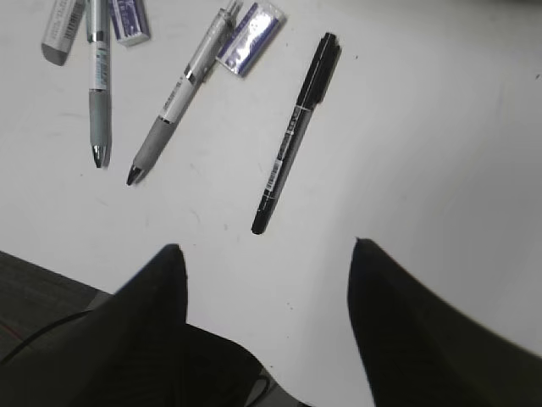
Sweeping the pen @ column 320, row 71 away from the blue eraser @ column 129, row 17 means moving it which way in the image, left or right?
right
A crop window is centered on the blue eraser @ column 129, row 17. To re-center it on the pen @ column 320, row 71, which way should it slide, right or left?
right
